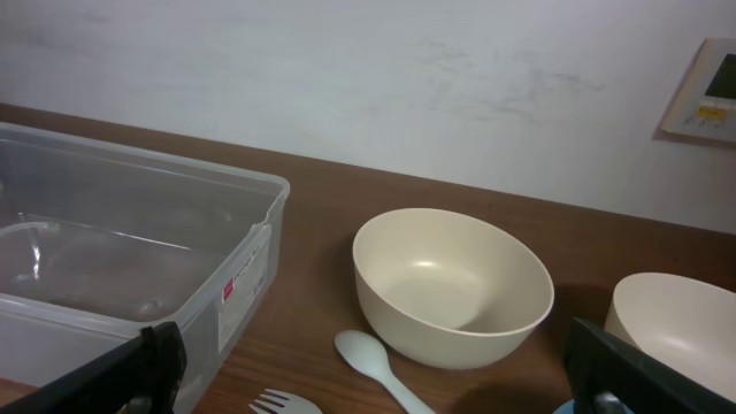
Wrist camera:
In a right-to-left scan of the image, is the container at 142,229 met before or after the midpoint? After
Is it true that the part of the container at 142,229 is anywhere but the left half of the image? No
